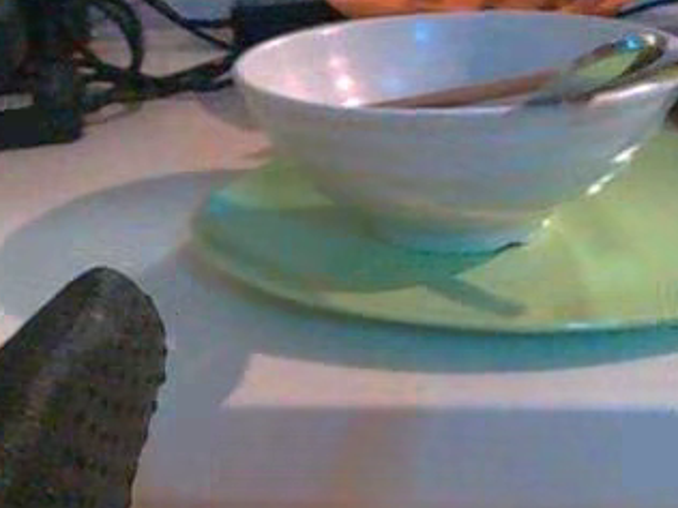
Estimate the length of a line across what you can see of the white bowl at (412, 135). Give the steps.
True size ≈ 12.5 cm
Edges: (273, 143), (661, 121)
Apparent size = sqrt((661 - 273)^2 + (143 - 121)^2) = 389 px
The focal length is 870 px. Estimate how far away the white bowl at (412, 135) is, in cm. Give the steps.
Distance from the camera = focal length * true size / apparent size = 870 * 12.5 / 389 = 28.0 cm
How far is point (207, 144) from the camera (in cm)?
47.3
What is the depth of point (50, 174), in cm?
44.1
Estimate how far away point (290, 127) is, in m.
0.273
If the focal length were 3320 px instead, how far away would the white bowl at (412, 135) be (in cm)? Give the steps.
Distance from the camera = focal length * true size / apparent size = 3320 * 12.5 / 389 = 106.7 cm
